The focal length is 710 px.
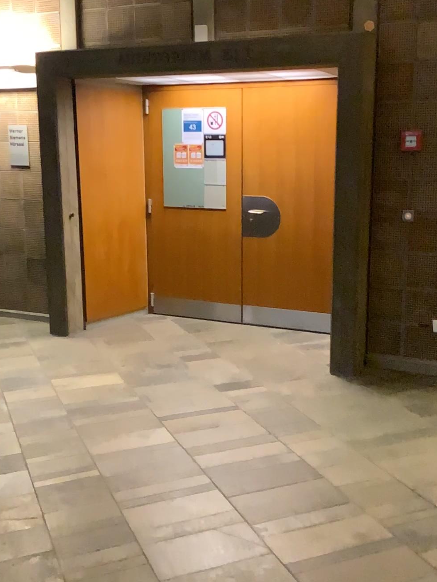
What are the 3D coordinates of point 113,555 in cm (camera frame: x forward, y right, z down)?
(269, -39, 99)

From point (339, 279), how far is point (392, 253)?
0.42 m

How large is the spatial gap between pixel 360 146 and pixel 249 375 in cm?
171

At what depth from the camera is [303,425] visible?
392cm

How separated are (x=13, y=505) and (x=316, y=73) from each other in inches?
127

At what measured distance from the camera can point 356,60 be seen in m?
4.60

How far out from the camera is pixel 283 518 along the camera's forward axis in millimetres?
2937

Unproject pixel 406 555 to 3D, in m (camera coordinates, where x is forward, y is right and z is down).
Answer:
(2.67, 0.71, 1.00)

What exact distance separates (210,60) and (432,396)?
268cm

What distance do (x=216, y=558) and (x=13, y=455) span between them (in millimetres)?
1351

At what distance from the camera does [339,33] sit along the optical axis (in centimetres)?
467

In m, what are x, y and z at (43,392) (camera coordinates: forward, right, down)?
(4.44, -1.08, 0.63)

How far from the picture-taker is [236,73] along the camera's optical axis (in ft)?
15.5

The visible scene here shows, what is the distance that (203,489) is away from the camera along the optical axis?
3202mm

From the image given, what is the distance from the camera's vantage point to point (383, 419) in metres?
4.01

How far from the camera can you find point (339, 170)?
472 centimetres

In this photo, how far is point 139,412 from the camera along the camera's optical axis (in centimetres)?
412
